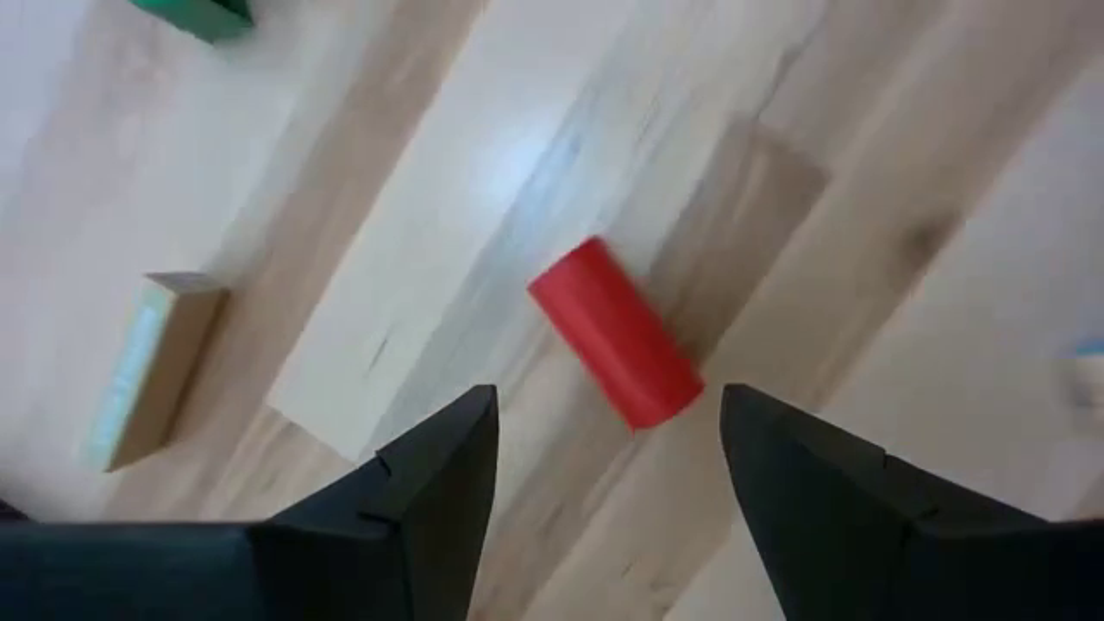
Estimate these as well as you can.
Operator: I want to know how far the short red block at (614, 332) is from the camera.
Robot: 17.2 cm.
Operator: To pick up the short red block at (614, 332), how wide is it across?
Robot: 2.9 cm.
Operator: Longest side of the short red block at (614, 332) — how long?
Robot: 6.0 cm.
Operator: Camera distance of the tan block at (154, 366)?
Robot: 20.2 cm.
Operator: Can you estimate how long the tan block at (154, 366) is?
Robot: 8.1 cm.
